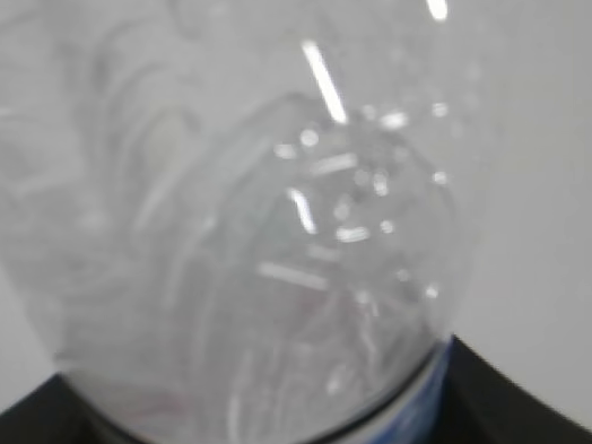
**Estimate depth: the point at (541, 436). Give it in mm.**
72 mm

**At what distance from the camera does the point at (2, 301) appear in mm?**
302 mm

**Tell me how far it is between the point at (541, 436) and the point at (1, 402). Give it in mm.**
306 mm

